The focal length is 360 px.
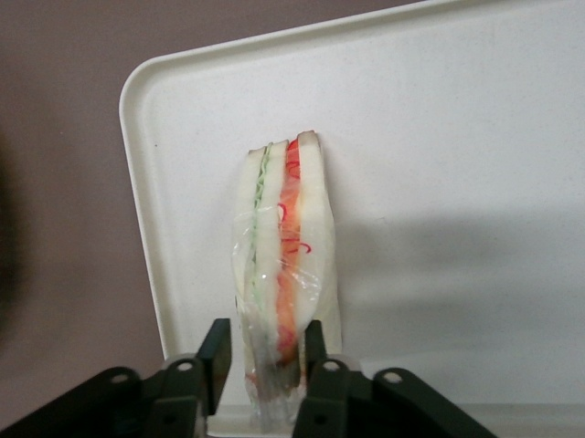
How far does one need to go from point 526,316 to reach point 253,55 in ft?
0.777

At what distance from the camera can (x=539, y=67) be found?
19.9 centimetres

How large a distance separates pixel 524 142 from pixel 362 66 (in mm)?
105

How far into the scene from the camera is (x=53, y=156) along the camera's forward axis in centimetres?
26.1

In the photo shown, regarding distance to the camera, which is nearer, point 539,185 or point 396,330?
point 539,185

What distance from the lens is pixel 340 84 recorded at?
21.8 centimetres

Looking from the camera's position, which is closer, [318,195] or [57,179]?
[318,195]

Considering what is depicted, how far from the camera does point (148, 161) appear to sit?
0.806 feet

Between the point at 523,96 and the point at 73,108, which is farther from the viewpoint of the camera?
the point at 73,108

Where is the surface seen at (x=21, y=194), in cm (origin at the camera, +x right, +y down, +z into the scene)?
(-21.0, -2.2, 27.1)

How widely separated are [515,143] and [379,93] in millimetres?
85

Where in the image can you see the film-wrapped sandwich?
[282,275]

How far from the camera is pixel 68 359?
287mm

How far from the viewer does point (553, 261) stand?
21.2 centimetres

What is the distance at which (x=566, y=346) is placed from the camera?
218mm

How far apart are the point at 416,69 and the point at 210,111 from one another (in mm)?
131

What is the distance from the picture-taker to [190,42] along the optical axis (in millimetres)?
231

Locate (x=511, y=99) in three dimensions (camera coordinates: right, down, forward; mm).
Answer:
(125, -72, 203)
